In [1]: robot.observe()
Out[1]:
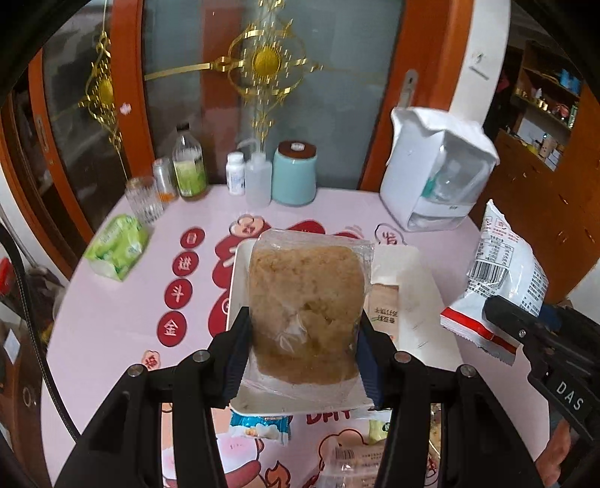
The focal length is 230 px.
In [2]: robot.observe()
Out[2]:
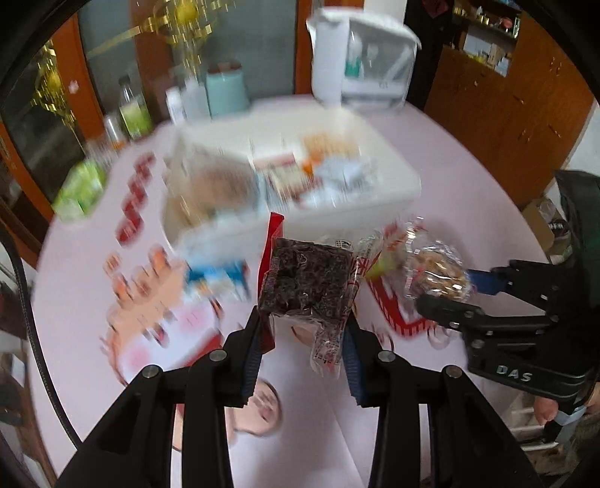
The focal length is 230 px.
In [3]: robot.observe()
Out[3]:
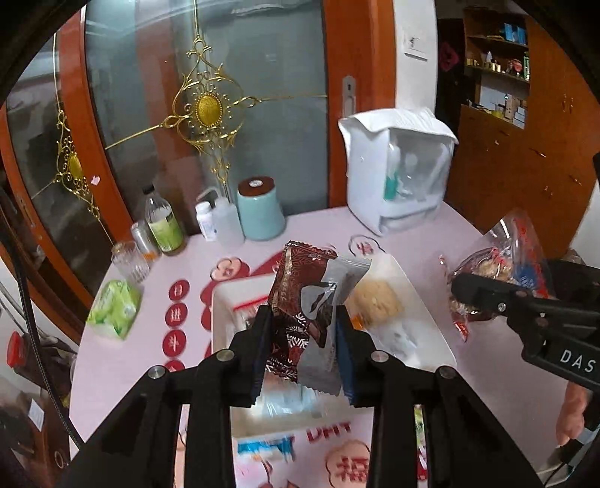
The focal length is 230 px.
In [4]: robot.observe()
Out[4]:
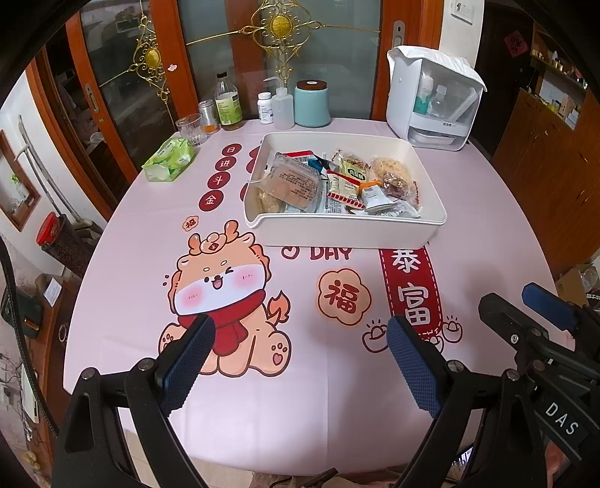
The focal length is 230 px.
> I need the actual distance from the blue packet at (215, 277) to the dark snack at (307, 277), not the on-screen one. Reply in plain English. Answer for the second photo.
The distance separating the blue packet at (215, 277) and the dark snack at (307, 277) is roughly 174 mm.
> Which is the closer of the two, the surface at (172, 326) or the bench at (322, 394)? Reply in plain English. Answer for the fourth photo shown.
Of the surface at (172, 326) and the bench at (322, 394), nearest the camera position is the bench at (322, 394).
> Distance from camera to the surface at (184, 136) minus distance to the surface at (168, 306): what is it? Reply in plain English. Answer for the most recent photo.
The camera's distance to the surface at (184, 136) is greater than its distance to the surface at (168, 306) by 236 mm.
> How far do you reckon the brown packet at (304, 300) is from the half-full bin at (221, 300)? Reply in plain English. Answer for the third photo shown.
A straight line from the brown packet at (304, 300) to the half-full bin at (221, 300) would be 279 mm long.
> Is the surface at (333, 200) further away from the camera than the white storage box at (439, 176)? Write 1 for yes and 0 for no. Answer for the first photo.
1
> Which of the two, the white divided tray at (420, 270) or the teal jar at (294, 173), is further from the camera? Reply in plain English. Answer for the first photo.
Depth comparison of the white divided tray at (420, 270) and the teal jar at (294, 173): the farther is the teal jar.
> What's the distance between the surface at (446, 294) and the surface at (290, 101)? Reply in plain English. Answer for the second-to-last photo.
From the surface at (446, 294) to the surface at (290, 101) it is 561 mm.
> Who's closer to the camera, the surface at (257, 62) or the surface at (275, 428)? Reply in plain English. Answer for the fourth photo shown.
Of the surface at (257, 62) and the surface at (275, 428), nearest the camera position is the surface at (275, 428).
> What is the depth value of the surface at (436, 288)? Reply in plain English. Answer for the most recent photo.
The picture puts the surface at (436, 288) at a depth of 325 mm.
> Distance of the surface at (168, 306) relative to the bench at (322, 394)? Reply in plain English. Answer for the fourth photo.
The actual distance between the bench at (322, 394) and the surface at (168, 306) is close to 267 mm.
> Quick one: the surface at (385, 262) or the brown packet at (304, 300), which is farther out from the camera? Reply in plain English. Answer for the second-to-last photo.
Comparing how far the brown packet at (304, 300) and the surface at (385, 262) are from the camera, the farther is the surface at (385, 262).
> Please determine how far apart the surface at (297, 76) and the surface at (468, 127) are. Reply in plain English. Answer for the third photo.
The surface at (297, 76) and the surface at (468, 127) sit about 1888 mm from each other.
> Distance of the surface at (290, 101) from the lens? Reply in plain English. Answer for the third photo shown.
The surface at (290, 101) lies at roughly 467 mm from the camera.
